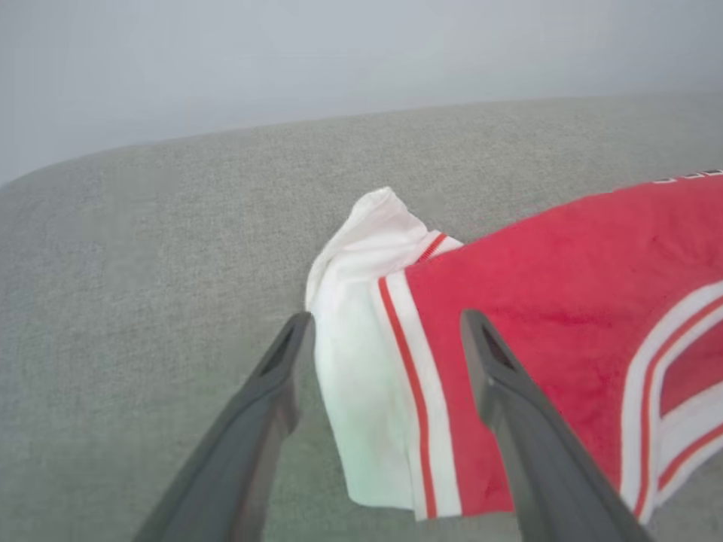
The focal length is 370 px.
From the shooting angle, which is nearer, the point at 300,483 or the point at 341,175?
the point at 300,483

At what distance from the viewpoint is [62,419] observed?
0.612 ft

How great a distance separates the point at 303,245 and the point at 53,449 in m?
0.15

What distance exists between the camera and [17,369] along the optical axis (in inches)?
8.06

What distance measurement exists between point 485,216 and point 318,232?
10.8 centimetres

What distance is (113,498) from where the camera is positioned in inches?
6.49

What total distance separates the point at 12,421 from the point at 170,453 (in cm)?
8.9

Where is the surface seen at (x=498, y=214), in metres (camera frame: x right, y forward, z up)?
(0.090, 0.236, 0.037)

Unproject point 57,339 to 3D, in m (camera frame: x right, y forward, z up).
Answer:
(-0.166, 0.212, -0.037)

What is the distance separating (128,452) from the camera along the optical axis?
175 mm

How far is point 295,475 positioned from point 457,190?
191 mm

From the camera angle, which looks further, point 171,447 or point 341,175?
point 341,175

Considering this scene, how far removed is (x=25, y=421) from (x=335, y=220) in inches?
7.45

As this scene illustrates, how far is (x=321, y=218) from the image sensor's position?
24.4 cm

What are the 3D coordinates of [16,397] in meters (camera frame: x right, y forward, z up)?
(-0.175, 0.196, -0.064)

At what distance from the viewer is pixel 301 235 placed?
9.36 inches

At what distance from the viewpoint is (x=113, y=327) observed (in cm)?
21.2

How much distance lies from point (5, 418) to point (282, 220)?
0.569 feet

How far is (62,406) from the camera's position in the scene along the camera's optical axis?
0.19 meters

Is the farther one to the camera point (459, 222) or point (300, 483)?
point (459, 222)

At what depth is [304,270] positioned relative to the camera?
22.2cm
